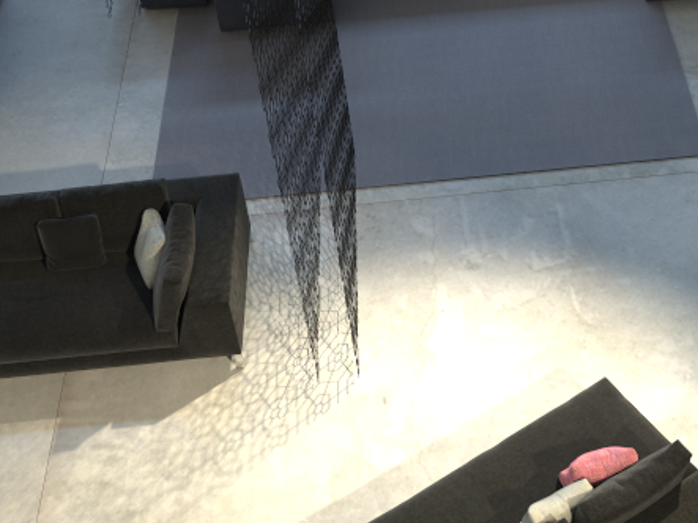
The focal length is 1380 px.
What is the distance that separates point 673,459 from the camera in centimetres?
633

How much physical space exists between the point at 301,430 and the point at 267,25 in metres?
2.24

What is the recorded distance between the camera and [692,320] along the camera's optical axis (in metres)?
7.85

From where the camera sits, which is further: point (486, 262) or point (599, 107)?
point (599, 107)

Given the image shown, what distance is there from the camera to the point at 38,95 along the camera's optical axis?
1003 cm

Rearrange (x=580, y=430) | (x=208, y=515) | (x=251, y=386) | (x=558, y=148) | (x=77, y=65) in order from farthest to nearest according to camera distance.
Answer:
(x=77, y=65) > (x=558, y=148) > (x=251, y=386) > (x=208, y=515) > (x=580, y=430)

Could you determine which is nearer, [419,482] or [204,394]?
[419,482]

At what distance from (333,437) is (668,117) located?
128 inches

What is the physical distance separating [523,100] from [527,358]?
226cm

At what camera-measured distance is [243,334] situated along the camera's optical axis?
8.21 metres

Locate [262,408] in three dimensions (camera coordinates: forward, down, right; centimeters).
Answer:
(782, 79, -46)

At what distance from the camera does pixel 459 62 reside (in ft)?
32.0

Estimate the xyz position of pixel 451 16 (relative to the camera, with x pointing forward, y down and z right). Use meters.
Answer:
(10.13, -1.81, 0.75)

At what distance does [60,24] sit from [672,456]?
6.23 metres

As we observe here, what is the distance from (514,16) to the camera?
396 inches

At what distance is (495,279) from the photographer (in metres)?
8.26

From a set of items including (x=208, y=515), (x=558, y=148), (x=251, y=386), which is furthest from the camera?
(x=558, y=148)

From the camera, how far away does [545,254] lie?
8.35 metres

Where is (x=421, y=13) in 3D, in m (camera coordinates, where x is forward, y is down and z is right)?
(10.20, -1.85, 0.53)

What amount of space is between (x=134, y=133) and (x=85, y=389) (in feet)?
7.23

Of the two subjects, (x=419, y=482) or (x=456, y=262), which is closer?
(x=419, y=482)

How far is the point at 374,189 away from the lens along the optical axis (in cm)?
893

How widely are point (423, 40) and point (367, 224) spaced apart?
190cm
